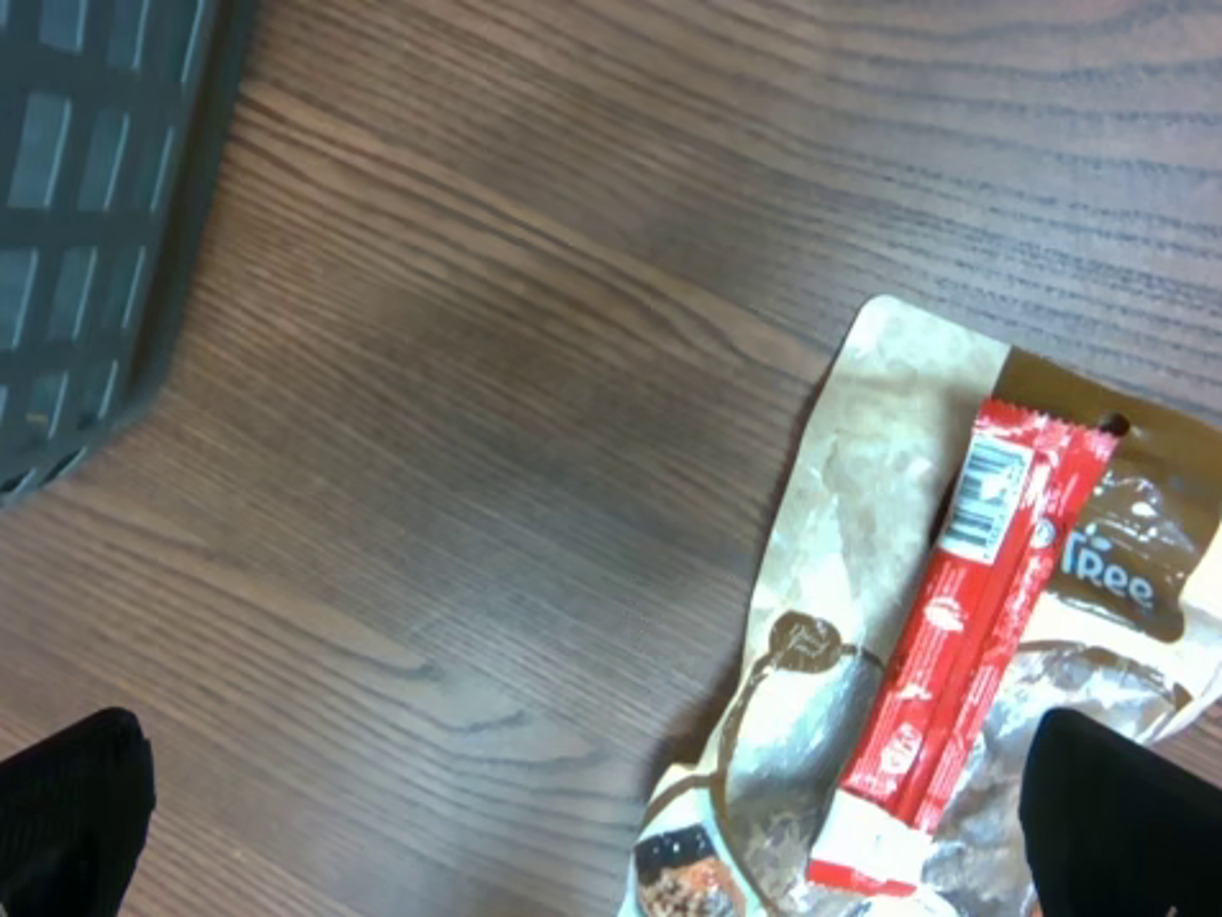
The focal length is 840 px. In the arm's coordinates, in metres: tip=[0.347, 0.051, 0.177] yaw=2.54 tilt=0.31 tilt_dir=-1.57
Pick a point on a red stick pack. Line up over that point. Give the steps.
Red stick pack: at (1038, 459)
Where the gripper would land: (671, 458)
Gap right in the picture: about 0.097 m
Gap up in the picture: about 0.012 m
Picture right, in the arm's axes = (cos(yaw), sin(yaw)) = (cos(2.54), sin(2.54)) = (-0.824, 0.566)
Picture up, in the arm's axes = (-sin(yaw), cos(yaw)) = (-0.566, -0.824)
Move = gap right * picture right + gap up * picture up = 0.097 * (-0.824, 0.566) + 0.012 * (-0.566, -0.824) = (-0.087, 0.045) m
New position = tip + move = (0.347, 0.051) + (-0.087, 0.045) = (0.260, 0.096) m
Length of the move = sqrt((-0.087)^2 + 0.045^2) = 0.098 m
Lined up before the move (within 0.02 m)? 0.098 >= 0.02, so no
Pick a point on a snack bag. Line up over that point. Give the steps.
Snack bag: at (1192, 590)
Where the gripper would land: (671, 458)
Gap right in the picture: about 0.146 m
Gap up in the picture: about -0.026 m
Picture right, in the arm's axes = (cos(yaw), sin(yaw)) = (cos(2.54), sin(2.54)) = (-0.824, 0.566)
Picture up, in the arm's axes = (-sin(yaw), cos(yaw)) = (-0.566, -0.824)
Move = gap right * picture right + gap up * picture up = 0.146 * (-0.824, 0.566) + (-0.026) * (-0.566, -0.824) = (-0.106, 0.104) m
New position = tip + move = (0.347, 0.051) + (-0.106, 0.104) = (0.241, 0.155) m
Length of the move = sqrt((-0.106)^2 + 0.104^2) = 0.148 m
Lined up before the move (within 0.02 m)? 0.148 >= 0.02, so no
